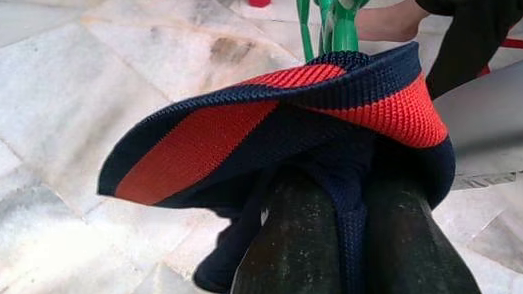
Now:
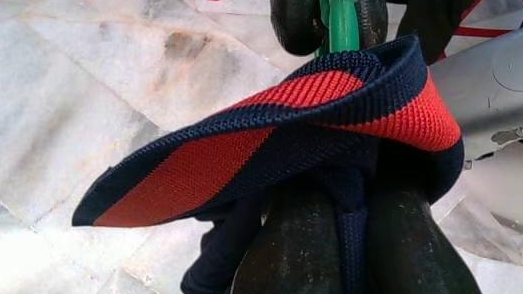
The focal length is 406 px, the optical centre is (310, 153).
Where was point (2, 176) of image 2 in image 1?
[58, 169]
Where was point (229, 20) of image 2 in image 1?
[273, 27]
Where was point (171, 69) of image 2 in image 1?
[216, 73]
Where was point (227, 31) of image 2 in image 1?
[271, 38]
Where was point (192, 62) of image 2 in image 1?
[236, 67]
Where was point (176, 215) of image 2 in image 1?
on the gripper
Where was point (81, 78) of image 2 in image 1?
[132, 79]
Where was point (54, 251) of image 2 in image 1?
[102, 242]
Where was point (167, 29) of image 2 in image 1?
[213, 34]
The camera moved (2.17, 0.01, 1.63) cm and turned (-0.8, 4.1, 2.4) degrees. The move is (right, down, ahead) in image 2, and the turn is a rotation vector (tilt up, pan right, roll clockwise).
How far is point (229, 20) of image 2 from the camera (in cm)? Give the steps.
In image 1: (273, 27)
Lens distortion: small
Corrected for the turn = (273, 27) rotated by (0.8, -4.1, -2.4) degrees = (238, 22)
Disparity in x = 238 − 229 = 9 px, too small to triangulate
Estimated depth ≈ 111.8 cm
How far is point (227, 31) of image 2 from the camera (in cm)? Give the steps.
In image 1: (271, 38)
Lens distortion: small
Corrected for the turn = (271, 38) rotated by (0.8, -4.1, -2.4) degrees = (236, 33)
Disparity in x = 236 − 227 = 9 px, too small to triangulate
Estimated depth ≈ 110.1 cm
